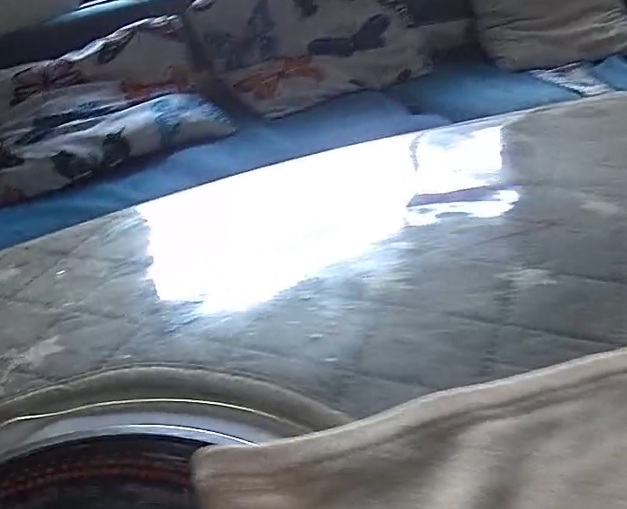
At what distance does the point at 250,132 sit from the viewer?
5.284ft

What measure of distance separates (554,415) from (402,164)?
0.879 ft

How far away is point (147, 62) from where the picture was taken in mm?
1699

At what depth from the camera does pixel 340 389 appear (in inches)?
10.66

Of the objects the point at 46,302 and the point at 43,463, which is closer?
the point at 43,463

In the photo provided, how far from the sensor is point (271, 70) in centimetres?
178.3

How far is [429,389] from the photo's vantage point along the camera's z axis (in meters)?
0.263

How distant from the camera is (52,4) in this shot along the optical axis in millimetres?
1753

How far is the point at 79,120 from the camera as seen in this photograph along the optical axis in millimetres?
1560

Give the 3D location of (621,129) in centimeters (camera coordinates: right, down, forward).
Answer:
(24.5, -10.9, 50.2)

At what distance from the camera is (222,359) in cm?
30.0

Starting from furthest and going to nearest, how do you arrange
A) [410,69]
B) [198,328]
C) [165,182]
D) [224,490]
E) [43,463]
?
[410,69] > [165,182] > [198,328] > [43,463] > [224,490]

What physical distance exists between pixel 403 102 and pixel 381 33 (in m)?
0.301

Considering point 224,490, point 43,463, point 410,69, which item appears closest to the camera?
point 224,490

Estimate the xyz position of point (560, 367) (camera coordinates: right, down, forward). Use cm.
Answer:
(9.9, 4.2, 25.6)

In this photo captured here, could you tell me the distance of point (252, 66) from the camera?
1.790 metres

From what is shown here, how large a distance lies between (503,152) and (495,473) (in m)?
0.312

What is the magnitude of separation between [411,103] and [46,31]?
986mm

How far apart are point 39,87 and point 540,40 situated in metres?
1.445

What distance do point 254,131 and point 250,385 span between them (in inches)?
54.91

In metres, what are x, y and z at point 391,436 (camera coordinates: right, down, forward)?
(0.029, 0.065, 0.237)

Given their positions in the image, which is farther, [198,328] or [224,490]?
[198,328]

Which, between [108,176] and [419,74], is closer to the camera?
[108,176]
